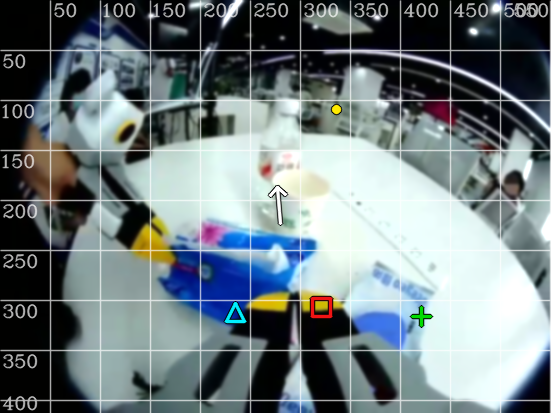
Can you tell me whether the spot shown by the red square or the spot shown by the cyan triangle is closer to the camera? the spot shown by the red square
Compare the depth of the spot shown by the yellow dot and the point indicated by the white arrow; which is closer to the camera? the point indicated by the white arrow
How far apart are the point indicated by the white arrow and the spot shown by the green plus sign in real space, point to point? 25.5 centimetres
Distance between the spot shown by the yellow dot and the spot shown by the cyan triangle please 400.1 centimetres
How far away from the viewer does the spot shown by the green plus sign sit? 15.9 centimetres
